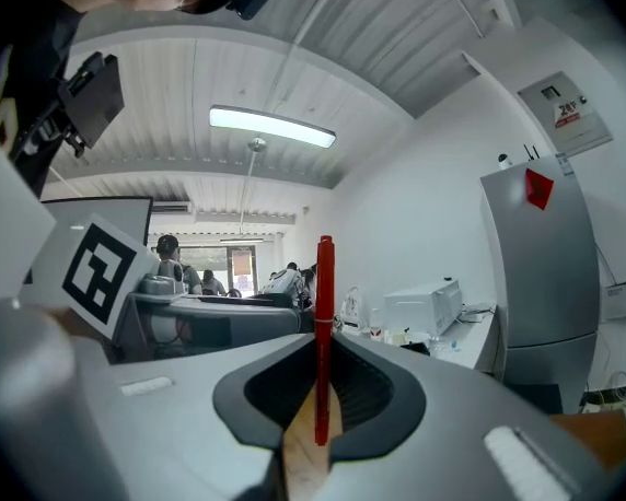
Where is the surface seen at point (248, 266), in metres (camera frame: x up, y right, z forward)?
(-0.483, -1.980, 4.941)

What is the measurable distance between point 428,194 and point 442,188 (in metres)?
0.141

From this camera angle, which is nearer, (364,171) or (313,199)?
(364,171)

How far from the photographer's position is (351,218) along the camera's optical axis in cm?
223.7

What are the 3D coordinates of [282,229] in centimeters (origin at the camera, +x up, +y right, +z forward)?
(63.0, -89.0, 482.6)

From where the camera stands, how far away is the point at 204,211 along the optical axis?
3.243 m

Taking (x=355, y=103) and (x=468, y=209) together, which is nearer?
(x=468, y=209)

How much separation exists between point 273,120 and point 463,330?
75.07 inches

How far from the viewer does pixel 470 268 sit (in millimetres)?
950

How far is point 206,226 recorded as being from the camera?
3989mm

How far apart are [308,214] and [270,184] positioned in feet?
3.481

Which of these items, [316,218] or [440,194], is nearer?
[440,194]

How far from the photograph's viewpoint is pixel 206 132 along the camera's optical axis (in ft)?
4.786

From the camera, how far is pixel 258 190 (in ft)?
9.282

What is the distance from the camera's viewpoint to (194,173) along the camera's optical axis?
72.00 inches

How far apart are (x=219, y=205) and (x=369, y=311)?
3.316 m

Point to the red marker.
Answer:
[324, 337]

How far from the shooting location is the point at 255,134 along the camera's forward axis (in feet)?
5.367
